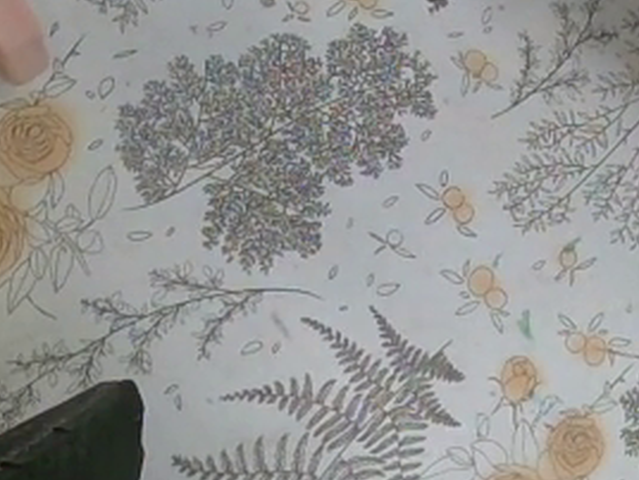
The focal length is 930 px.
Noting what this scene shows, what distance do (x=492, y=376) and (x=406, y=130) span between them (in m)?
0.108

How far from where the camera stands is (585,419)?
390mm

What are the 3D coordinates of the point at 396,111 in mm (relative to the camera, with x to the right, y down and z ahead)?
(33, -53, 388)

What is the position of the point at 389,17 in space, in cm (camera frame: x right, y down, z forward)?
(3.0, -9.2, 39.3)

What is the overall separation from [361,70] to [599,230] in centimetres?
12.6

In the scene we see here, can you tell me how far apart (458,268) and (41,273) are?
0.533ft

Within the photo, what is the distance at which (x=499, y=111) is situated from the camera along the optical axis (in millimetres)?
399

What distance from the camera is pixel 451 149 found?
0.392 m

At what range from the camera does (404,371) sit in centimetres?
37.4

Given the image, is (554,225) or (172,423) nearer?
(172,423)

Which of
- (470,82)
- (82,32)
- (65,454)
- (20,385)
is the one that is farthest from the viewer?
(470,82)

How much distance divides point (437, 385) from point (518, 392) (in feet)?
0.121

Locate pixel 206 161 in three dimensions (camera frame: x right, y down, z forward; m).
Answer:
(-0.043, -0.030, 0.366)

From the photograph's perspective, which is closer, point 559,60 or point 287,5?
point 287,5

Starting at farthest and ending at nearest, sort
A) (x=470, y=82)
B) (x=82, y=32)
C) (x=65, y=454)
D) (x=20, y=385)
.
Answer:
1. (x=470, y=82)
2. (x=82, y=32)
3. (x=20, y=385)
4. (x=65, y=454)

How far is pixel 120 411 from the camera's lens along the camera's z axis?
0.466 feet

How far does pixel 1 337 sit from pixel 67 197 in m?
0.056

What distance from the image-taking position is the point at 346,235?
376 millimetres

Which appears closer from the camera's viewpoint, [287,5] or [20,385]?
[20,385]

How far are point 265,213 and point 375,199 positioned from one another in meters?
0.045

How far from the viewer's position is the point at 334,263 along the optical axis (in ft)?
1.223

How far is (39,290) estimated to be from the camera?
13.61 inches

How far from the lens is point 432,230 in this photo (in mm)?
385
